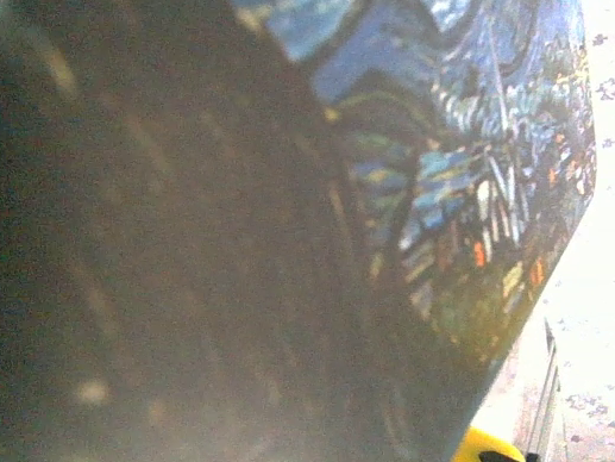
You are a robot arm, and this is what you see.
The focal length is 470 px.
Point (595, 116) has a depth from the camera of 54 cm.
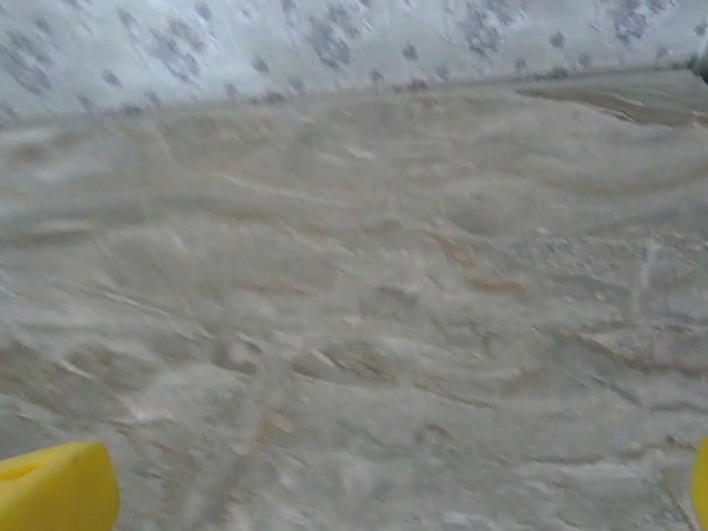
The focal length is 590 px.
Point (279, 510) has a depth from the camera of 25 cm.
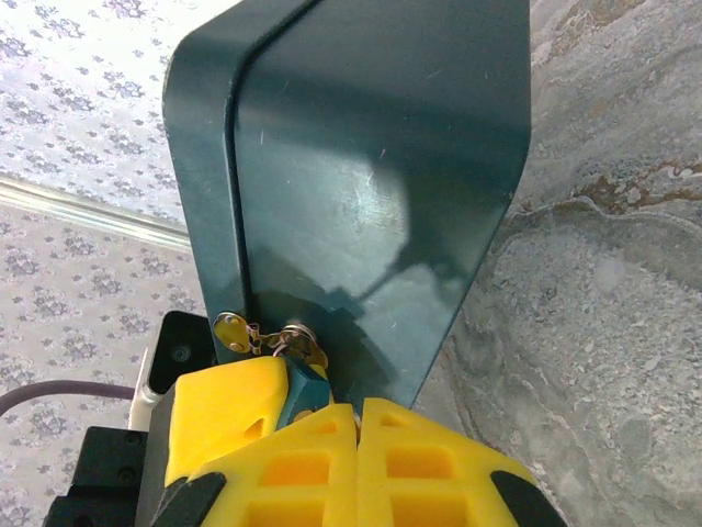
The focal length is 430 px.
Point (625, 81) has a depth from the camera of 17 cm.
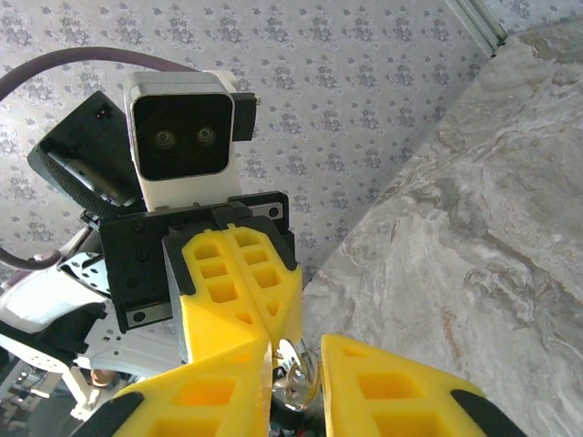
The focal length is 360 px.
Point (560, 236) has a depth from the camera of 40 cm.
